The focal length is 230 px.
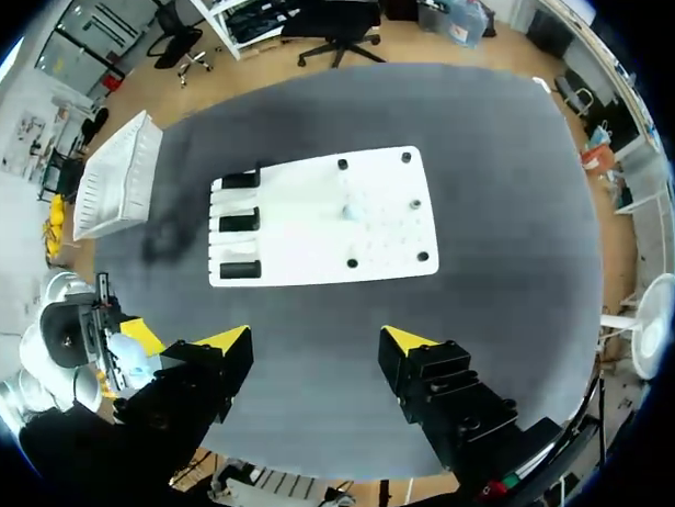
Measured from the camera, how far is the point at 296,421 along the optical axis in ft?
0.859

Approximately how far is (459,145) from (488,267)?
0.543ft

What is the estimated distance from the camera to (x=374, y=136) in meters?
0.281

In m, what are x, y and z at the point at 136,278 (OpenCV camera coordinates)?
(-0.395, 0.052, 0.329)

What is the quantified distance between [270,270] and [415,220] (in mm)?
185

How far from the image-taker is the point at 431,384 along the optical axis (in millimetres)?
65

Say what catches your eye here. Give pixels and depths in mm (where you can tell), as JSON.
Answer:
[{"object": "dark counter", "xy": [501, 157], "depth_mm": 251}, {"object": "white board", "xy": [327, 217], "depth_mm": 274}, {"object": "white box", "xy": [118, 173]}]

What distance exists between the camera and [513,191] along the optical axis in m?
0.245

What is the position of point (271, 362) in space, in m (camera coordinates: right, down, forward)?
(-0.086, 0.145, 0.274)

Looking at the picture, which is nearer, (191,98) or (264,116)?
(264,116)

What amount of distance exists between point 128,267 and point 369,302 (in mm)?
474

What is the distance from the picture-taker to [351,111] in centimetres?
29.0

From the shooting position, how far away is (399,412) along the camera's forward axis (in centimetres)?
24.4

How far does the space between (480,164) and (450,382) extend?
296 mm

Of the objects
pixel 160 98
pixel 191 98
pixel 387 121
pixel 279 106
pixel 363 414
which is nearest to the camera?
pixel 363 414

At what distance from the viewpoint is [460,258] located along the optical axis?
9.90 inches

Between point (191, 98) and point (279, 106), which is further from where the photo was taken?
point (191, 98)

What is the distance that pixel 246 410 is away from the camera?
0.274m
